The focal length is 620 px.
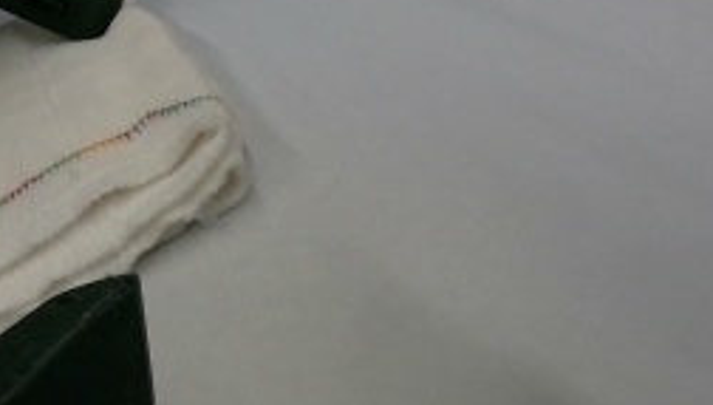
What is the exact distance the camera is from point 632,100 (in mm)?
187

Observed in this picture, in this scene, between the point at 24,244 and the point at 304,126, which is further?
the point at 304,126

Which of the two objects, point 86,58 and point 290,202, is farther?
point 86,58

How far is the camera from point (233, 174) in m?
0.191

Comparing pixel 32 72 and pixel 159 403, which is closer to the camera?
pixel 159 403

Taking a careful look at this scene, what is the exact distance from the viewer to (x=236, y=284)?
0.176m

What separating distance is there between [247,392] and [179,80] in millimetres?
108

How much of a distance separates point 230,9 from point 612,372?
0.207 m

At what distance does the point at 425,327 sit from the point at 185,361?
0.213ft

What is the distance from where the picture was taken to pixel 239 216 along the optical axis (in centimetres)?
19.2

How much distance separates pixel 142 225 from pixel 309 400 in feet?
0.243

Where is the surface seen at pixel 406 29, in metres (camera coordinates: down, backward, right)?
(-0.063, -0.232, 0.019)

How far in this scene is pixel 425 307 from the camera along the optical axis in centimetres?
15.8

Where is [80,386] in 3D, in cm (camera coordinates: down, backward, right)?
(2.2, -7.3, -3.3)

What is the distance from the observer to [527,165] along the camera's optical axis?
0.180 metres

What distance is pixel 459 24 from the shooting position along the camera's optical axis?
227 mm

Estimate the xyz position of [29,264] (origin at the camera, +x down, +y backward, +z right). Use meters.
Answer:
(0.019, -0.183, -0.095)

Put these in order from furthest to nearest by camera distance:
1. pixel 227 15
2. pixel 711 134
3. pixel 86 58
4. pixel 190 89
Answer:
1. pixel 227 15
2. pixel 86 58
3. pixel 190 89
4. pixel 711 134

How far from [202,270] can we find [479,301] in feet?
0.267

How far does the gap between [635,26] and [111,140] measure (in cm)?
17.6

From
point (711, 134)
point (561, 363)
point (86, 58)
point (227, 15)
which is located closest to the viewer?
point (561, 363)

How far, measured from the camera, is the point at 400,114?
205mm

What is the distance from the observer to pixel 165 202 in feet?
0.602
